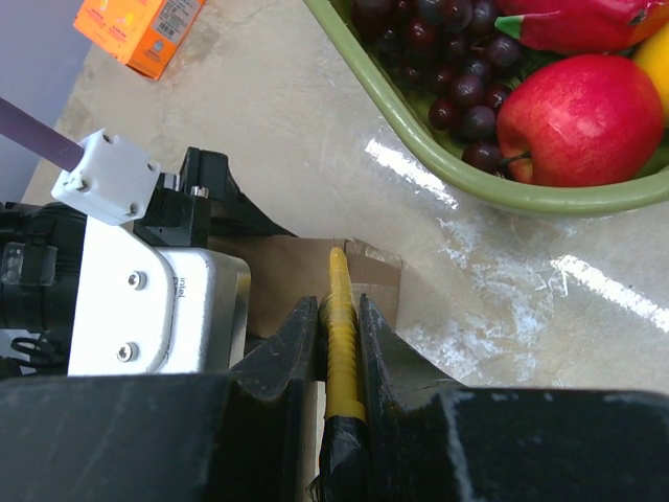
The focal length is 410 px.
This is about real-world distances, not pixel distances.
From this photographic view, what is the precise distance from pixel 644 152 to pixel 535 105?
0.192 ft

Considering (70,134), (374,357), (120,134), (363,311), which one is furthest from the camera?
(70,134)

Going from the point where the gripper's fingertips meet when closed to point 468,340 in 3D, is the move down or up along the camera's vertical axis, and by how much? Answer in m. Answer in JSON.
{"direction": "down", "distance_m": 0.044}

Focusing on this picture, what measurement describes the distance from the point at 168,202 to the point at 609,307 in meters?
0.279

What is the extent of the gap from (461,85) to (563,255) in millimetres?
137

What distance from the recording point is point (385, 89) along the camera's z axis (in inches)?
6.38

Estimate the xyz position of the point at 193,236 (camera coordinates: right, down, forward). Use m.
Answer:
(-0.044, -0.006, 0.122)

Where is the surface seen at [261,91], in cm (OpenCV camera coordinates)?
(-7.7, -15.8, 39.1)

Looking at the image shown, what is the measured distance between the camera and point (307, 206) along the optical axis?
365 millimetres

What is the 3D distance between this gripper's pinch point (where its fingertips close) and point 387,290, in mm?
148

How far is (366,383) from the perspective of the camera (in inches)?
3.82

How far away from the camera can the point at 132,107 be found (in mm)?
460

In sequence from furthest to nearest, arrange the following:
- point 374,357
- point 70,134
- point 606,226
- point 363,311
point 70,134
point 606,226
point 363,311
point 374,357

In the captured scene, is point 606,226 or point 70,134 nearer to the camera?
point 606,226

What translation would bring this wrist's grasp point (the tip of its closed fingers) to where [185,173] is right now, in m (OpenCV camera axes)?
(-0.065, -0.054, 0.025)

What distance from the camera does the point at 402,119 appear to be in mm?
159

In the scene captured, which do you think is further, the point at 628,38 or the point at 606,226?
the point at 606,226

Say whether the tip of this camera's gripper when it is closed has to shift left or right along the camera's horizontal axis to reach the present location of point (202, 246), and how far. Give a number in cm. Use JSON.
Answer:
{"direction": "left", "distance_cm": 4.2}

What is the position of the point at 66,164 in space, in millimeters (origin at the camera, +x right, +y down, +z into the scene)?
(-68, -23, 100)

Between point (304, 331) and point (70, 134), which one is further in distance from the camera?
point (70, 134)

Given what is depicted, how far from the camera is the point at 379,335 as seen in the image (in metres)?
0.112

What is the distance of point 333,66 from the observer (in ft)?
1.190

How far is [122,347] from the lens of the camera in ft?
0.376

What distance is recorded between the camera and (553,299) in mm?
285

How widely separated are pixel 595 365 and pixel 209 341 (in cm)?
26.3

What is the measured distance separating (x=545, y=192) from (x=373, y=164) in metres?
0.216

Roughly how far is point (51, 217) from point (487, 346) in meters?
0.276
